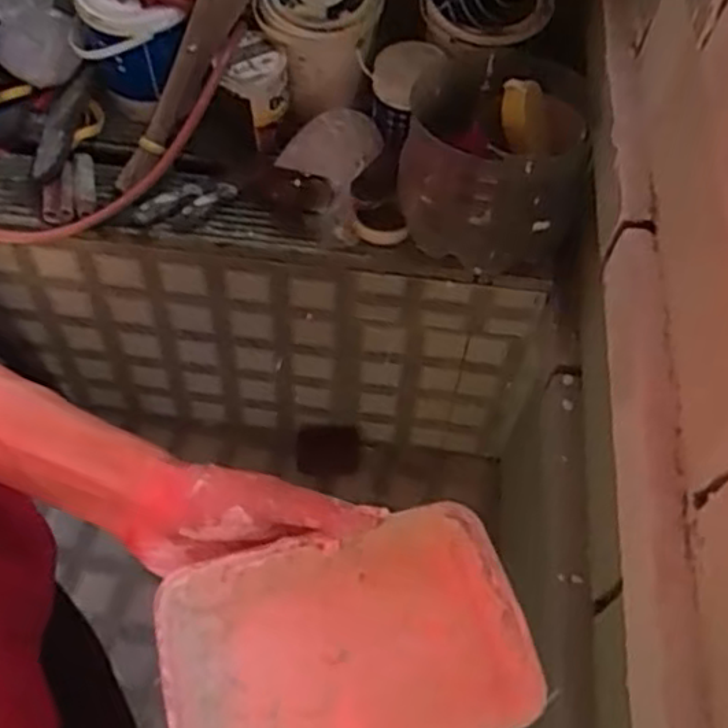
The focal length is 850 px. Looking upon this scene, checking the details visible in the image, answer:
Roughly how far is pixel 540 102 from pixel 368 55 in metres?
0.265

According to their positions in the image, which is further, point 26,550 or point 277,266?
point 277,266

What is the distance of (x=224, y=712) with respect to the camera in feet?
1.370

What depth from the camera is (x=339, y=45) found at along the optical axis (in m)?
1.181

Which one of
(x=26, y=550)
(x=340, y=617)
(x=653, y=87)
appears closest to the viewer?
(x=340, y=617)

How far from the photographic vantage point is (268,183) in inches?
47.79

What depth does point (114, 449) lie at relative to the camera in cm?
43.7

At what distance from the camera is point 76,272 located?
1277 mm

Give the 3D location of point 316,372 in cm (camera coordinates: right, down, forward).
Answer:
(-8.4, 1.4, 147.7)

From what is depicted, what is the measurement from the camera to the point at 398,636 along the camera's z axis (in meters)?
0.439

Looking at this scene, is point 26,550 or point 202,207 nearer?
point 26,550

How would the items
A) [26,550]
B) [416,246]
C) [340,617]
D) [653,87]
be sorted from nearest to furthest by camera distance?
[340,617] < [26,550] < [653,87] < [416,246]

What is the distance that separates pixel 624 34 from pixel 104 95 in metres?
0.759

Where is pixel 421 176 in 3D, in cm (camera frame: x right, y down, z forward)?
(7.4, -24.4, 109.8)

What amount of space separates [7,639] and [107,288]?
0.909 m

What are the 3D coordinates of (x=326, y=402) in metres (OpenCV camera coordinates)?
(-0.067, 0.068, 1.514)

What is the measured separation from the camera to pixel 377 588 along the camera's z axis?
1.486 feet

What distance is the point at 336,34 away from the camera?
3.786 feet

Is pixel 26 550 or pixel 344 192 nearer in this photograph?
pixel 26 550

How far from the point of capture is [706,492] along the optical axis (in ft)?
2.268

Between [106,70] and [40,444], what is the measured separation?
97.0 cm

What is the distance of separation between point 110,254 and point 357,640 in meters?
0.927

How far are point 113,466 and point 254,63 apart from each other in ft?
2.881
